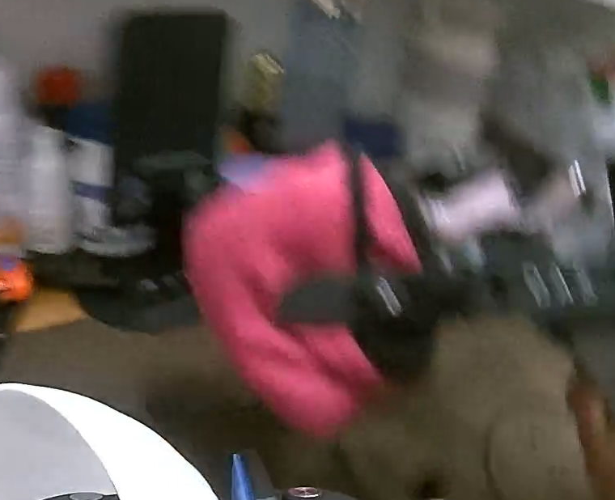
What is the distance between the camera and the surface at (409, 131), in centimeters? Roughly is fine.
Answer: Roughly 52cm
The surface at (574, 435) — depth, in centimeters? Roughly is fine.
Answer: Roughly 31cm
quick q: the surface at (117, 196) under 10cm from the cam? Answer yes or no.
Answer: No
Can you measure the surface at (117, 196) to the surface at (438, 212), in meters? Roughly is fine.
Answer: Roughly 0.22m
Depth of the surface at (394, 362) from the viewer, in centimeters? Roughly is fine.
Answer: Roughly 20cm
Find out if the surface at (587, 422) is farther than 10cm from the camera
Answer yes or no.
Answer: Yes
